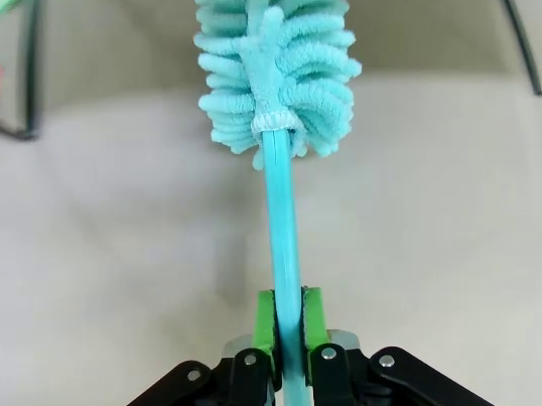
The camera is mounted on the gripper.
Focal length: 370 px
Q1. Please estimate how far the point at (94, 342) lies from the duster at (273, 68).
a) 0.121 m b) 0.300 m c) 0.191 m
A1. c

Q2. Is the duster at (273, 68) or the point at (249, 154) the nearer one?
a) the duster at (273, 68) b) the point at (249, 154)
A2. a

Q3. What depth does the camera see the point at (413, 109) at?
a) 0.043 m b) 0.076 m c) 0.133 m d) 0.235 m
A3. d

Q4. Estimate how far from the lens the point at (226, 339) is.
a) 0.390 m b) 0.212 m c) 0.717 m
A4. b

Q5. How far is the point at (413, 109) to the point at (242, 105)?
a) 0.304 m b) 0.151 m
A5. b

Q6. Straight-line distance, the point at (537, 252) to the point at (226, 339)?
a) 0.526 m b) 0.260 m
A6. b

